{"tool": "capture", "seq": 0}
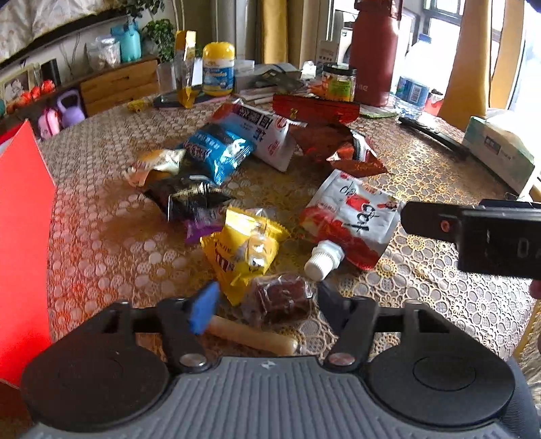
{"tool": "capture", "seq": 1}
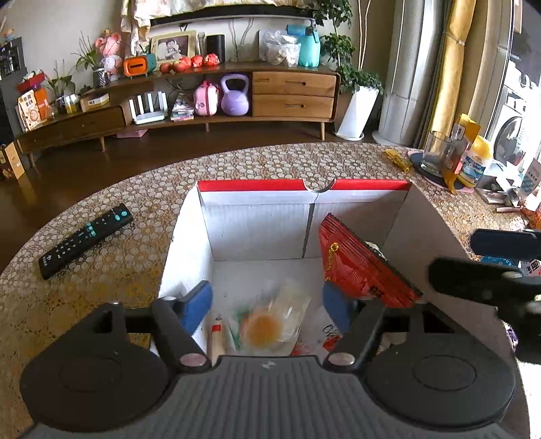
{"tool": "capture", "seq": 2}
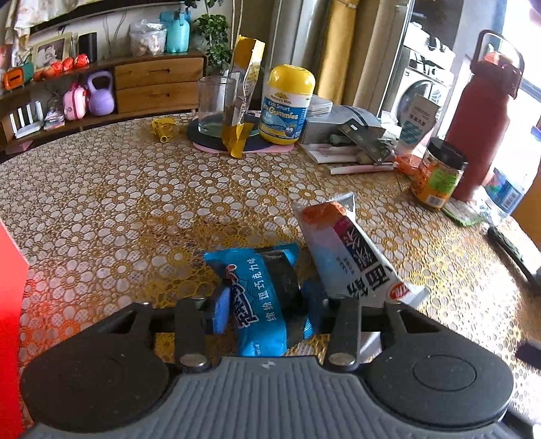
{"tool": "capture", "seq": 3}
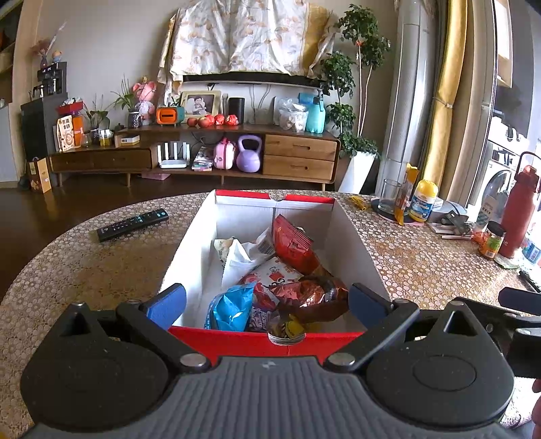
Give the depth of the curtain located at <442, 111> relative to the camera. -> 1.248 metres.
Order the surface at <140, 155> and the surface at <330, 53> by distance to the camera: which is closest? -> The surface at <330, 53>.
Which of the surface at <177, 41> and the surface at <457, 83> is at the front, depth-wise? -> The surface at <457, 83>.
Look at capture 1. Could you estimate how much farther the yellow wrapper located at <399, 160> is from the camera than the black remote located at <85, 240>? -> 0.177 metres.
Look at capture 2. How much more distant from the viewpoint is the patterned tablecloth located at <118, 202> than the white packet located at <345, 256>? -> 0.057 metres.
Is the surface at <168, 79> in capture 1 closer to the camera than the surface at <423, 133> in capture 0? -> Nope.
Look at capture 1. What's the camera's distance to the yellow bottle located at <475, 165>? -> 0.370 metres.
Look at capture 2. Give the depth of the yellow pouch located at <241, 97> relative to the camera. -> 0.265 metres.
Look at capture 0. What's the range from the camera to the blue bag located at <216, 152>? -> 0.241 metres.
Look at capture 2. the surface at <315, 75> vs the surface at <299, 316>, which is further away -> The surface at <315, 75>.
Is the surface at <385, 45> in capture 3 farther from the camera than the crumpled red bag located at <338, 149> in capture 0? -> Yep.
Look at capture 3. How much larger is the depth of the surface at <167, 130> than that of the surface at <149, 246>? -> 1.163 metres.
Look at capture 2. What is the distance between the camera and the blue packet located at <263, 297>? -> 0.125 metres.
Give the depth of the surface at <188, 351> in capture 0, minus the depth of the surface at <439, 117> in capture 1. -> -1.125 metres.
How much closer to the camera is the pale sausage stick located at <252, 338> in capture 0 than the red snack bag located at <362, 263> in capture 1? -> 0.036 metres.
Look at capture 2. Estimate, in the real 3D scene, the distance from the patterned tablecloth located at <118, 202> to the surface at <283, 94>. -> 0.225 metres.
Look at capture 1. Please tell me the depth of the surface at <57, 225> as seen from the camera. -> 0.303 metres.
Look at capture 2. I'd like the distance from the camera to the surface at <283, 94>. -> 0.282 metres.
